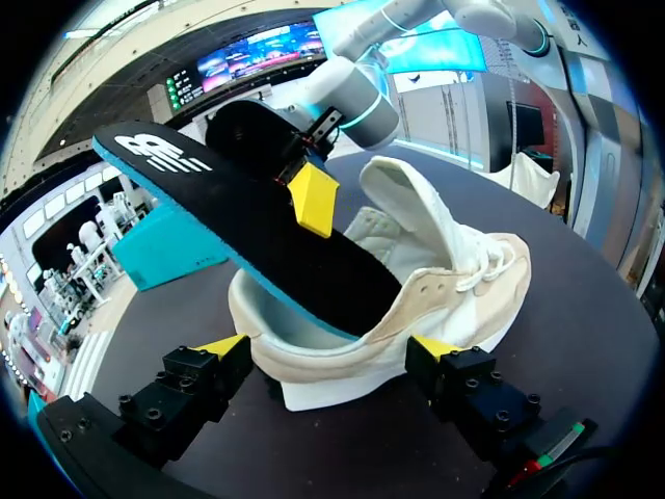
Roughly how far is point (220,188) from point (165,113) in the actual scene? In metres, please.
Straight line: 8.365 metres.
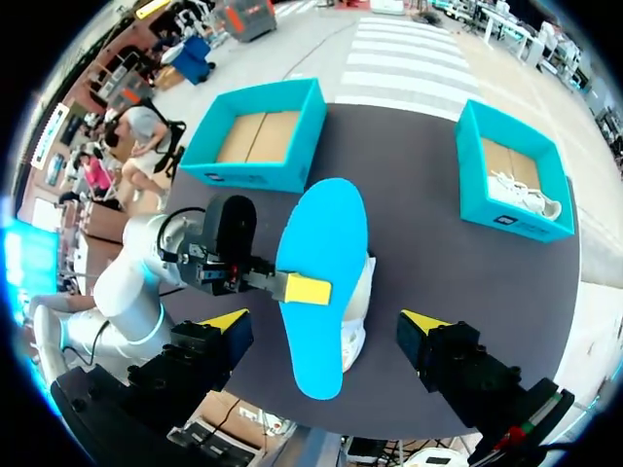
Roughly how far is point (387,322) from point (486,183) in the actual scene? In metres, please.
Straight line: 0.370 metres.
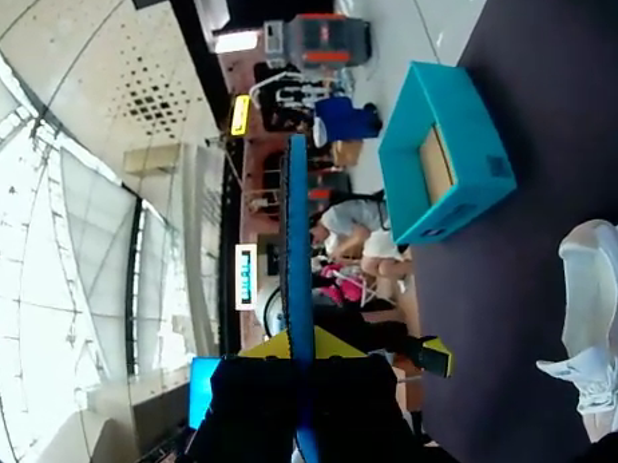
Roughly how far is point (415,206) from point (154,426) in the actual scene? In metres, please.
Straight line: 6.306 metres.
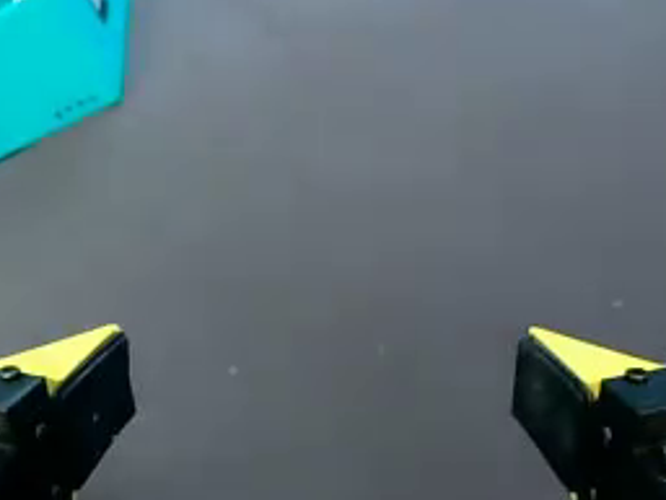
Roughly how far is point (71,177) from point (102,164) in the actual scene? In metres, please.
Straight line: 0.033 metres.
